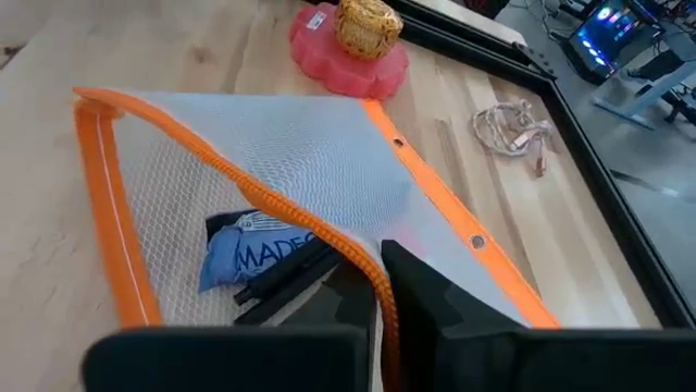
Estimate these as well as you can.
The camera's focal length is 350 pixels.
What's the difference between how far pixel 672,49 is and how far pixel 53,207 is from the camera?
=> 255.1 centimeters
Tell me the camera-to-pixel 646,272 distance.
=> 34.3 centimeters
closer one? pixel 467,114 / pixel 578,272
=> pixel 578,272
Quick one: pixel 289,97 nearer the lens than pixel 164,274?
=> no
